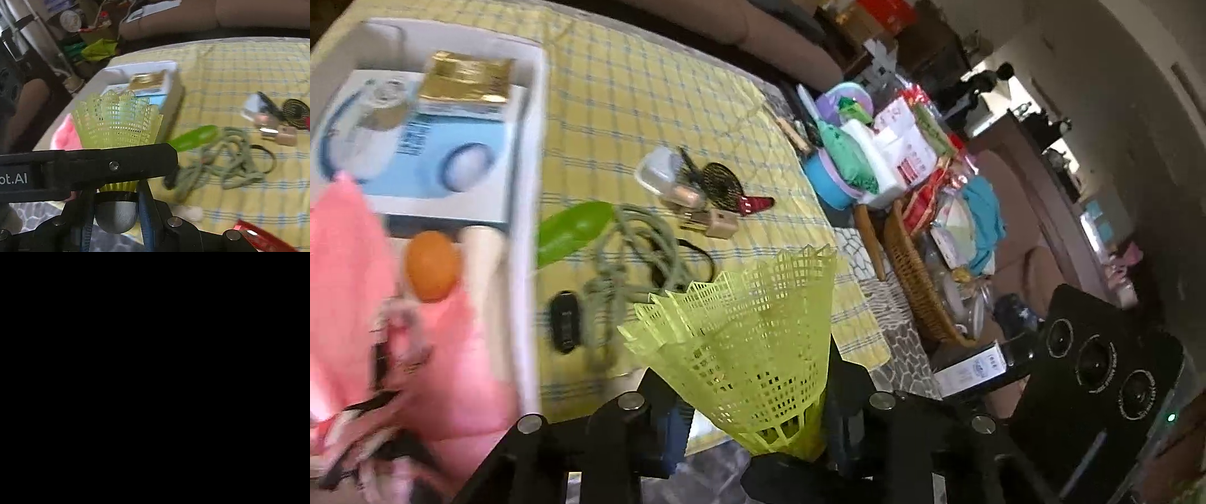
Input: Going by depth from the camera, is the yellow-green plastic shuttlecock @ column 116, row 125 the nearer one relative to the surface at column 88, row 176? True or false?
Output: False
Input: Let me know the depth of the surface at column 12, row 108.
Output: 0.126m
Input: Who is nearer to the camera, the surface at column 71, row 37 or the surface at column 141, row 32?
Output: The surface at column 141, row 32
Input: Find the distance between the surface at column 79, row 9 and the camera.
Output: 1.469m
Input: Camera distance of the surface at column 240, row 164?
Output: 0.249m
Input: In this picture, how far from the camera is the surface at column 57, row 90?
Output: 0.960m
